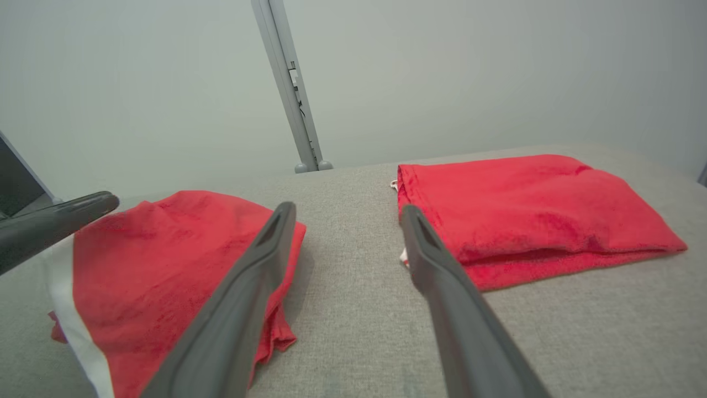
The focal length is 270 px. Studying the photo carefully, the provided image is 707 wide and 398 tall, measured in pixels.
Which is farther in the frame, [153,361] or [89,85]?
[89,85]

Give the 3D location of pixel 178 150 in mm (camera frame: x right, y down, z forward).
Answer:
(-518, -142, 797)

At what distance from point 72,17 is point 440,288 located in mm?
995

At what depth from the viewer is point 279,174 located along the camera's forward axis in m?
0.810

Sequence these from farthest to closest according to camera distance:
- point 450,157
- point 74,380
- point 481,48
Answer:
point 481,48 > point 450,157 > point 74,380

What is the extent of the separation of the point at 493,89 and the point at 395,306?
615 millimetres

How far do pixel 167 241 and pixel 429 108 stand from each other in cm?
62.8

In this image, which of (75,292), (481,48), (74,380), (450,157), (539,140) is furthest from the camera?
(539,140)

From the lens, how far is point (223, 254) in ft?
0.592

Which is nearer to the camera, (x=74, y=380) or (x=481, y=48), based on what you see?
(x=74, y=380)

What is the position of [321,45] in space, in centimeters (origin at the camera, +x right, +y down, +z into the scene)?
(-7.1, -34.6, 61.1)

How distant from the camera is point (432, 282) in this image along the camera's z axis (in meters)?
0.077

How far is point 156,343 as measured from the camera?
15.8cm

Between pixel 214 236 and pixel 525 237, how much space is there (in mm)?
224

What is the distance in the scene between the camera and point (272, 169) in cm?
80.4

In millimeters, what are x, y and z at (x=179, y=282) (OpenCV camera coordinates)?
(-107, 52, 165)

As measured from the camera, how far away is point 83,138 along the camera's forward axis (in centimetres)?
80.3

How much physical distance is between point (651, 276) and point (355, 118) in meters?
0.611

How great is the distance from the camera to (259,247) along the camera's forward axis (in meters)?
0.085

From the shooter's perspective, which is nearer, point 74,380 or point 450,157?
point 74,380

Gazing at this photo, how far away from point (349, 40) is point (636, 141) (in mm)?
745

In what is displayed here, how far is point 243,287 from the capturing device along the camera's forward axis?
7.0 centimetres

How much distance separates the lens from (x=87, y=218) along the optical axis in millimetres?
193
